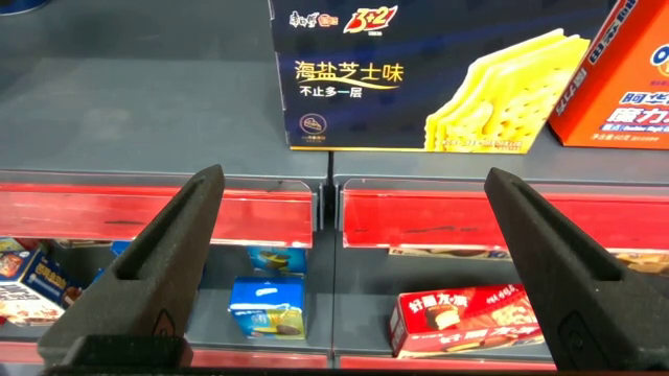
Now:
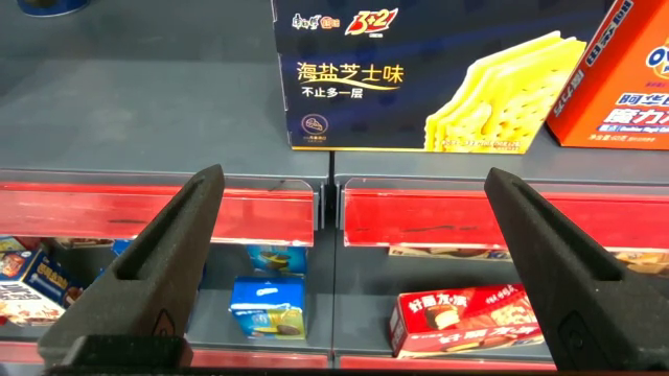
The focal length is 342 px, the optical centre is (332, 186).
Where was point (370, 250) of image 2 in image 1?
[370, 250]
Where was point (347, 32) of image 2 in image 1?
[346, 30]
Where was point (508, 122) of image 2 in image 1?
[510, 122]
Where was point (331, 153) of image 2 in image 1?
[330, 153]
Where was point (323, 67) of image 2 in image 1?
[321, 66]
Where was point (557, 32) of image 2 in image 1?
[560, 30]
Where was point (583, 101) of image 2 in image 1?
[586, 100]
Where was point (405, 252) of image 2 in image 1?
[405, 251]
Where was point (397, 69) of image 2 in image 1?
[397, 68]
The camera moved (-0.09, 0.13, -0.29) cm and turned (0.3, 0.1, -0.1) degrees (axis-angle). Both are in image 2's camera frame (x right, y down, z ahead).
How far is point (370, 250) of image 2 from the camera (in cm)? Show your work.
Match in image 1: (370, 250)
Lens distortion: small
With the camera's turn undone = (370, 250) rotated by (-0.3, -0.1, 0.1) degrees = (369, 252)
Disparity in y = 252 - 250 = 2 px, too small to triangulate
Estimated depth ≈ 61.1 cm
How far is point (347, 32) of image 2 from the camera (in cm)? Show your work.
Match in image 1: (346, 30)
Lens distortion: small
With the camera's turn undone = (346, 30) rotated by (-0.3, -0.1, 0.1) degrees = (346, 32)
Disparity in x = 346 - 347 = -1 px, too small to triangulate
Estimated depth ≈ 17.1 cm
